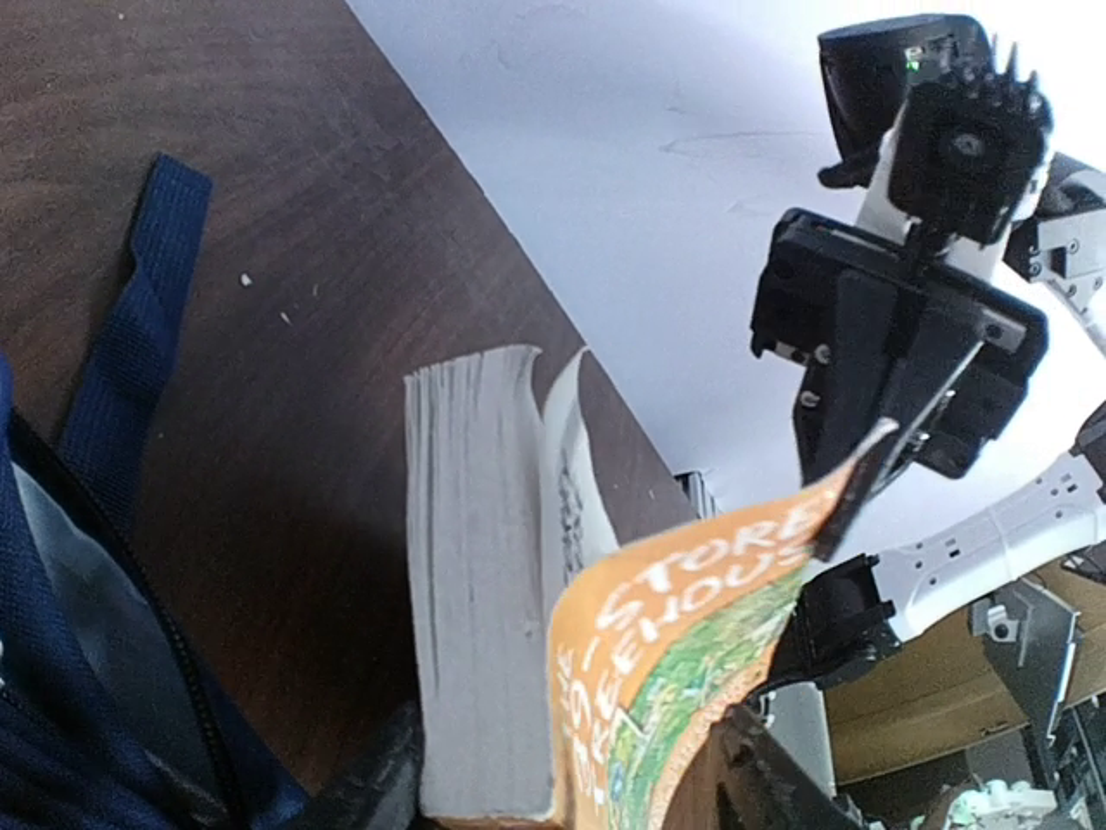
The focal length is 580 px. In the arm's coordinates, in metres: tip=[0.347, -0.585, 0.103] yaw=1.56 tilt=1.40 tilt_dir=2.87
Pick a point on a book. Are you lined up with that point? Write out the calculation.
Book: pixel (581, 657)
Where the gripper would land if lowered straight down: (296, 766)
Offset right in the picture: about 0.001 m
Offset up in the picture: about 0.016 m
Picture right, in the arm's axes = (cos(yaw), sin(yaw)) = (cos(1.56), sin(1.56)) = (0.011, 1.000)
Picture up, in the arm's axes = (-sin(yaw), cos(yaw)) = (-1.000, 0.011)
Move = offset right * picture right + offset up * picture up = 0.001 * (0.011, 1.000) + 0.016 * (-1.000, 0.011) = (-0.016, 0.001) m
Target = tip + move = (0.347, -0.585) + (-0.016, 0.001) = (0.331, -0.584) m
Distance to move = sqrt((-0.016)^2 + 0.001^2) = 0.016 m
Lined up (within 0.02 m)? 0.016 < 0.02, so yes
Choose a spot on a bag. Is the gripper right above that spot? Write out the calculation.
Bag: pixel (90, 683)
Where the gripper would land if lowered straight down: (296, 766)
Offset right in the picture: about -0.067 m
Offset up in the picture: about -0.013 m, ignoring height (the point only appears above the landing spot because of the viewpoint)
Picture right, in the arm's axes = (cos(yaw), sin(yaw)) = (cos(1.56), sin(1.56)) = (0.011, 1.000)
Picture up, in the arm's axes = (-sin(yaw), cos(yaw)) = (-1.000, 0.011)
Move = offset right * picture right + offset up * picture up = -0.067 * (0.011, 1.000) + (-0.013) * (-1.000, 0.011) = (0.012, -0.067) m
Target = tip + move = (0.347, -0.585) + (0.012, -0.067) = (0.359, -0.652) m
Distance to move = sqrt(0.012^2 + (-0.067)^2) = 0.068 m
Lined up (within 0.02 m)? 0.068 >= 0.02, so no
